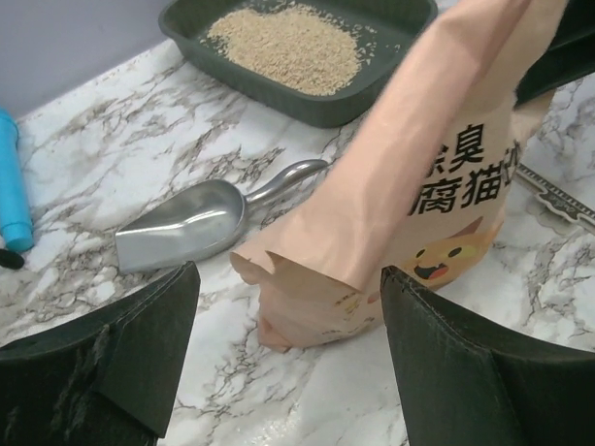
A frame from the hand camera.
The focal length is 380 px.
Tell me the distance from the viewpoint to pixel (405, 301).
Estimated at 115 mm.
How far is pixel (222, 122) to pixel (294, 74)?
Looks like 120 mm.
what depth is pixel (560, 294) at
Somewhere near 340 mm.
